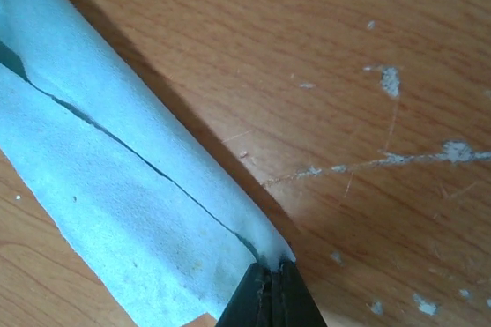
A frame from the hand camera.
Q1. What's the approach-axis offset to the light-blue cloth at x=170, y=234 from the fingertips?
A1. 0.008 m.

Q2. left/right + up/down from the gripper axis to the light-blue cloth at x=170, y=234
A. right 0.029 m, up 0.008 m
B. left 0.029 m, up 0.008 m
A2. B. left 0.029 m, up 0.008 m

